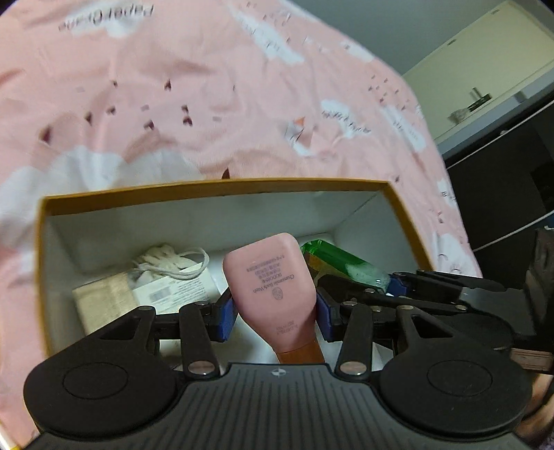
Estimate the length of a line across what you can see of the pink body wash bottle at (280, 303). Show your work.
True size ≈ 3.9 cm
Endpoints: (241, 317), (316, 292)
Apparent size = √((316 - 241)² + (317 - 292)²) = 79 px
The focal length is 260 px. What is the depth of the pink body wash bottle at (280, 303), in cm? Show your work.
Depth = focal length × true size / apparent size = 260 × 3.9 / 79 = 12.8 cm
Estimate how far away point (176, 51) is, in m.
0.28
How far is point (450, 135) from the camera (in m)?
1.65
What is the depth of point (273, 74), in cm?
40.4
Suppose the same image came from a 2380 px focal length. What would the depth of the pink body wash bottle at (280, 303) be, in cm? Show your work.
Depth = focal length × true size / apparent size = 2380 × 3.9 / 79 = 117.5 cm
